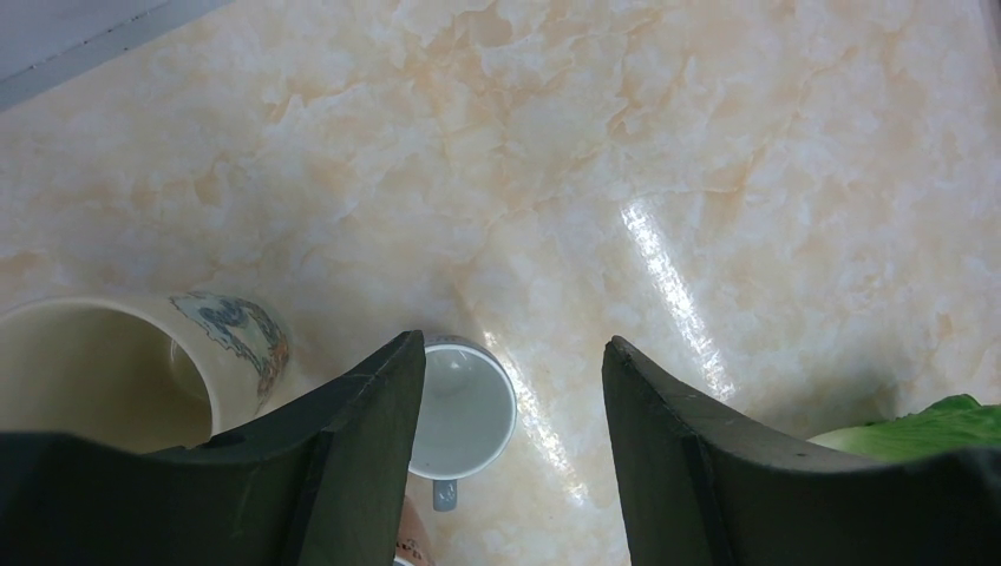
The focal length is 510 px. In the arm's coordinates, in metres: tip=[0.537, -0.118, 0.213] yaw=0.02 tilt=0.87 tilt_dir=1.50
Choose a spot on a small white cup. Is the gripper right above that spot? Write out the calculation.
Small white cup: pixel (466, 407)
Going straight down, the gripper lands at: (475, 310)
Error right in the image ≈ -0.008 m
Error up in the image ≈ -0.046 m
Image right, in the arm's axes = (cos(yaw), sin(yaw)) = (cos(0.02), sin(0.02)) = (1.000, 0.020)
Image up, in the arm's axes = (-sin(yaw), cos(yaw)) = (-0.020, 1.000)
Move = error right × image right + error up × image up = -0.008 × (1.000, 0.020) + (-0.046) × (-0.020, 1.000) = (-0.007, -0.046) m
New position = tip + move = (0.537, -0.118) + (-0.007, -0.046) = (0.530, -0.164) m
Distance to move = √((-0.007)² + (-0.046)²) = 0.047 m
Lined up (within 0.02 m)? 0.047 ≥ 0.02, so no
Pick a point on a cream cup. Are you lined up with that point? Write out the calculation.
Cream cup: pixel (106, 366)
Going straight down, the gripper lands at: (475, 310)
Error right in the image ≈ -0.185 m
Error up in the image ≈ -0.023 m
Image right, in the arm's axes = (cos(yaw), sin(yaw)) = (cos(0.02), sin(0.02)) = (1.000, 0.020)
Image up, in the arm's axes = (-sin(yaw), cos(yaw)) = (-0.020, 1.000)
Move = error right × image right + error up × image up = -0.185 × (1.000, 0.020) + (-0.023) × (-0.020, 1.000) = (-0.185, -0.027) m
New position = tip + move = (0.537, -0.118) + (-0.185, -0.027) = (0.352, -0.145) m
Distance to move = √((-0.185)² + (-0.027)²) = 0.187 m
Lined up (within 0.02 m)? 0.187 ≥ 0.02, so no
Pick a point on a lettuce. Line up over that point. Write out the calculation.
Lettuce: pixel (933, 425)
Going straight down, the gripper lands at: (475, 310)
Error right in the image ≈ 0.280 m
Error up in the image ≈ -0.068 m
Image right, in the arm's axes = (cos(yaw), sin(yaw)) = (cos(0.02), sin(0.02)) = (1.000, 0.020)
Image up, in the arm's axes = (-sin(yaw), cos(yaw)) = (-0.020, 1.000)
Move = error right × image right + error up × image up = 0.280 × (1.000, 0.020) + (-0.068) × (-0.020, 1.000) = (0.281, -0.062) m
New position = tip + move = (0.537, -0.118) + (0.281, -0.062) = (0.818, -0.180) m
Distance to move = √(0.281² + (-0.062)²) = 0.288 m
Lined up already (within 0.02 m)? 0.288 ≥ 0.02, so no
